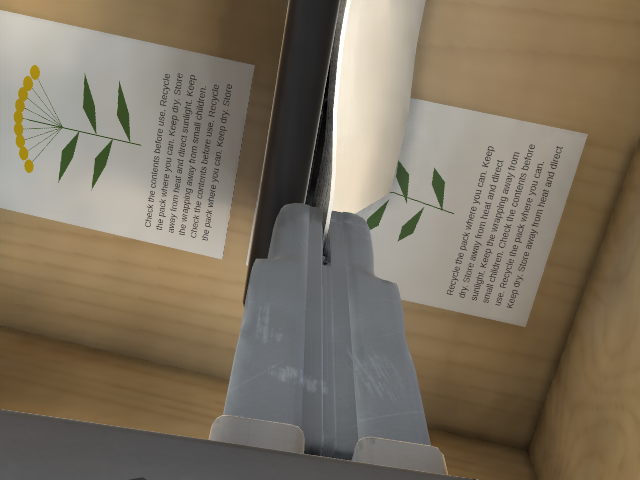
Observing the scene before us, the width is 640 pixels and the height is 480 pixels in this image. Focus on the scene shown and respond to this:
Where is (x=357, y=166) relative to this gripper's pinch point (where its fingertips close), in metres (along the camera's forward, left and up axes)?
(0.063, -0.015, 0.031)

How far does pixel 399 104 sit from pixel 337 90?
128mm

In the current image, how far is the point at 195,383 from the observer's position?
1.059ft

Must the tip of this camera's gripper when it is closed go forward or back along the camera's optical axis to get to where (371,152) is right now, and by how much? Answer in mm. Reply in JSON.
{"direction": "forward", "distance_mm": 75}

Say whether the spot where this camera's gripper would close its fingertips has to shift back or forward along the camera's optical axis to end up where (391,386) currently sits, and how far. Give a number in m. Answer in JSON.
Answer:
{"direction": "back", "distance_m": 0.060}

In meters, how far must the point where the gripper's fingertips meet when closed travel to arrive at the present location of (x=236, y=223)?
0.160

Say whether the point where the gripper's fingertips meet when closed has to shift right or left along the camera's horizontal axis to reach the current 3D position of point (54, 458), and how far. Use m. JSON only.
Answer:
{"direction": "left", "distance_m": 0.025}

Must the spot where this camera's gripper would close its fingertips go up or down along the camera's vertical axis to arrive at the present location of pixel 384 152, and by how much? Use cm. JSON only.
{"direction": "up", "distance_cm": 4.0}

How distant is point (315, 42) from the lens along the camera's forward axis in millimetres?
150

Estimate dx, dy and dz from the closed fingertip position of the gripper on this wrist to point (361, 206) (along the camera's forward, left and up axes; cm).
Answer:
(8.6, -1.8, 1.7)

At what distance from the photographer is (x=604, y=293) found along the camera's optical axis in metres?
0.276

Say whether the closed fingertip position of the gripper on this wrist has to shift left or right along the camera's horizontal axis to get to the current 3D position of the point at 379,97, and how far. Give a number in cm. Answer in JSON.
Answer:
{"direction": "right", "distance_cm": 2.4}

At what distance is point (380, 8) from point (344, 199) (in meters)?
0.066

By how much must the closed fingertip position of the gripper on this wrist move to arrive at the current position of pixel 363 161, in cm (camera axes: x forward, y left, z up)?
(6.8, -1.8, 3.3)

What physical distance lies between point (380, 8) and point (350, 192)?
64 millimetres

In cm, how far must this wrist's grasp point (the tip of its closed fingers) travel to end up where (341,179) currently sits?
5.7

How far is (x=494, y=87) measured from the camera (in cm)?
27.6

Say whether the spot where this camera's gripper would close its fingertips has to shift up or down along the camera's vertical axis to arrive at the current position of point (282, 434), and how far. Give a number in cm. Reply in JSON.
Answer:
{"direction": "down", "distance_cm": 2.2}

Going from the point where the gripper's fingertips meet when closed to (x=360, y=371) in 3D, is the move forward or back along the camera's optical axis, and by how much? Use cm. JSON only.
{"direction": "back", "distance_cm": 5.9}

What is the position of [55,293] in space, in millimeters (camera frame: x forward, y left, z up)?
(329, 147, -30)
